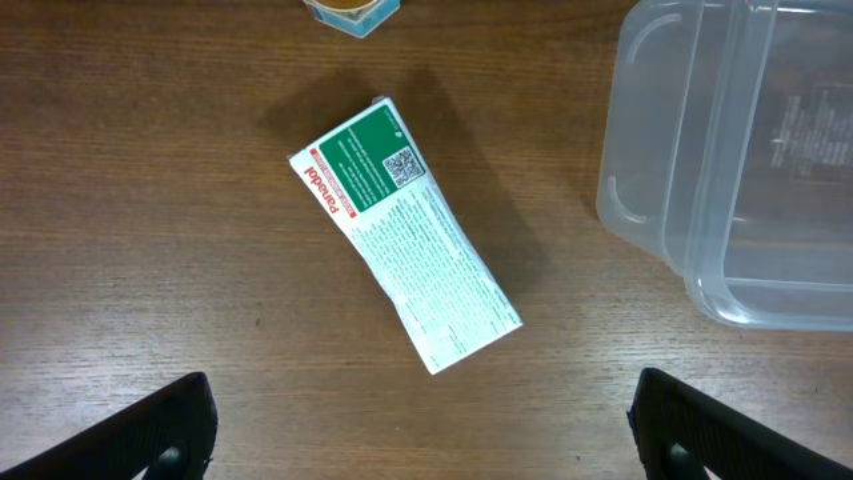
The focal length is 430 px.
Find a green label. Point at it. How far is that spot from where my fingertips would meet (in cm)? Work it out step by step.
Where the fingertips would meet: at (423, 395), depth ≈ 9.5 cm
Green label: at (371, 158), depth ≈ 18.5 cm
Ahead = object depth - fingertip depth = 18.5 - 9.5 = 9.0 cm
Right of the fingertips ≈ -2.3 cm
Down from the fingertips ≈ -6.9 cm
Total distance = √(ahead² + right² + down²) = √(9.0² + (-2.3)² + (-6.9)²) = 11.6 cm
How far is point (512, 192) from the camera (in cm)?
22.1
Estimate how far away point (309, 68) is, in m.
0.203
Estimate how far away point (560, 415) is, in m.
0.251
